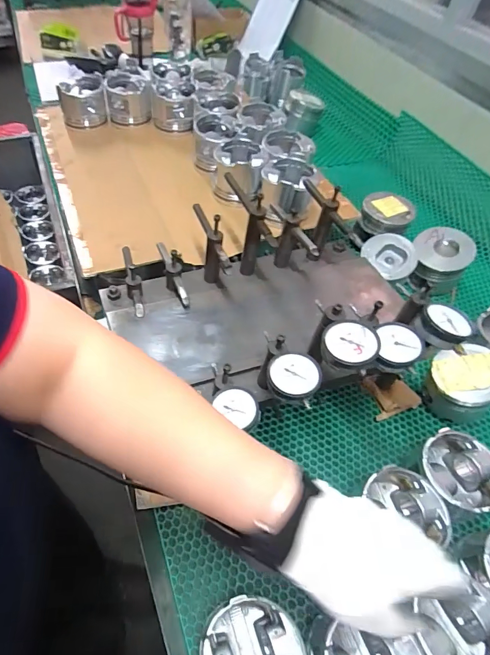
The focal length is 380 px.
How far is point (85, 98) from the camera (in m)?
0.840
